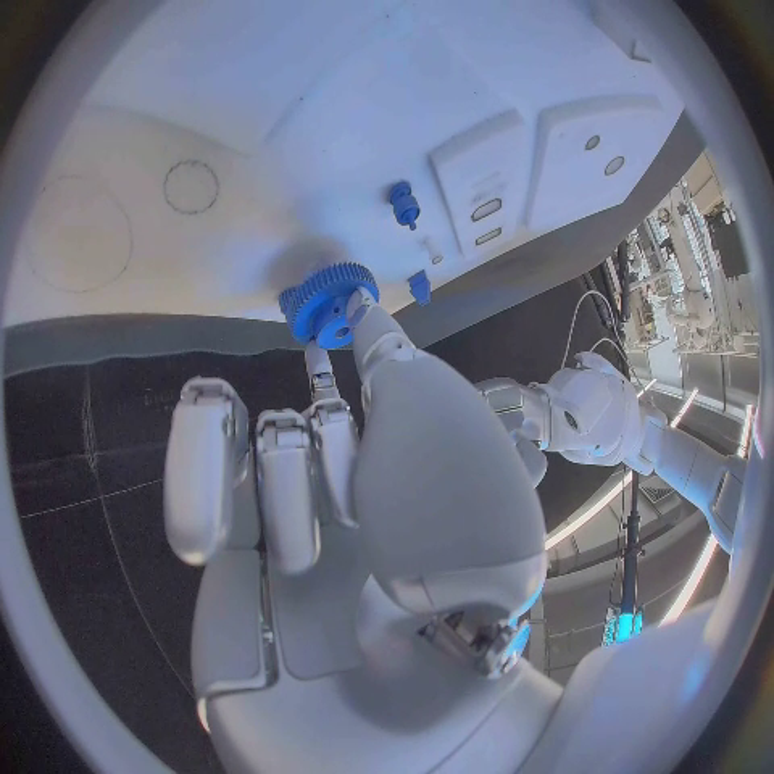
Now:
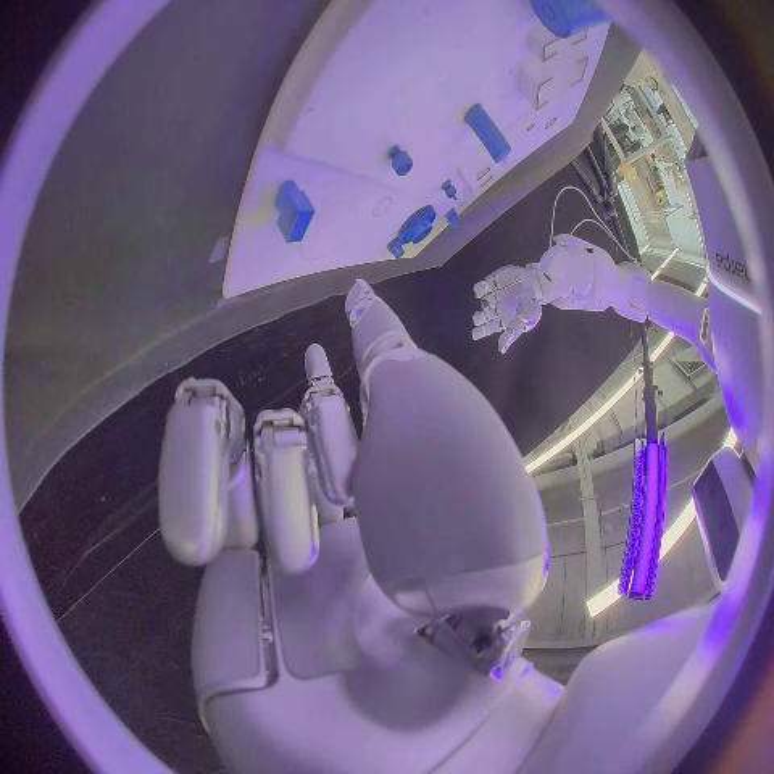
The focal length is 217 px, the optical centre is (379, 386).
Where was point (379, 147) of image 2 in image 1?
moved
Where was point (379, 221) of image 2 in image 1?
[211, 235]
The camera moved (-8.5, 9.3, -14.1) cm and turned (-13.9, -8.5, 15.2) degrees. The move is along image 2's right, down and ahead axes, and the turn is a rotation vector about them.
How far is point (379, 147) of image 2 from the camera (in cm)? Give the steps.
Match in image 1: it moved, so can't triangulate
Estimated depth ~ 10.4 cm
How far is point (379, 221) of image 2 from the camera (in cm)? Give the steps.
Match in image 1: (211, 235)
Lens distortion: too large to triangulate
Estimated depth ~ 21.6 cm
